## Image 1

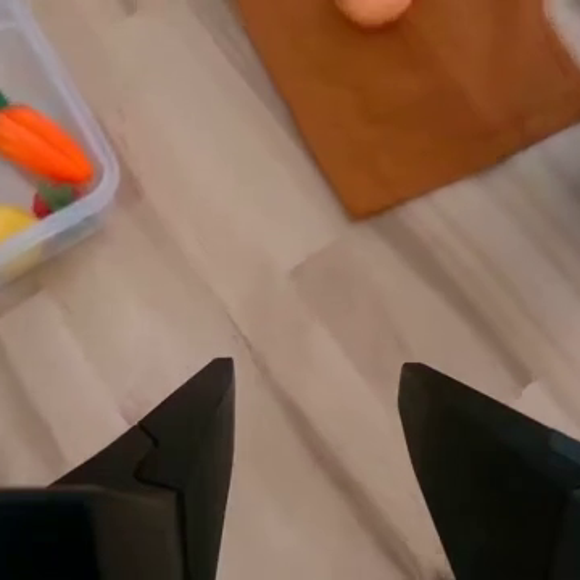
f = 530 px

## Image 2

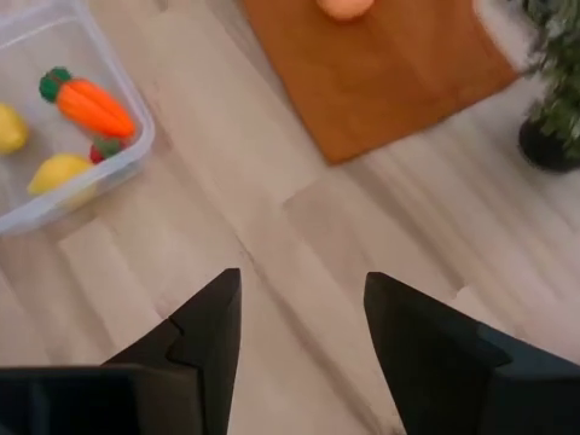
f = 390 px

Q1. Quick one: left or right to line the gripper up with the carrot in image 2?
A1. left

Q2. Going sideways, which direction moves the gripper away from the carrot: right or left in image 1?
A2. right

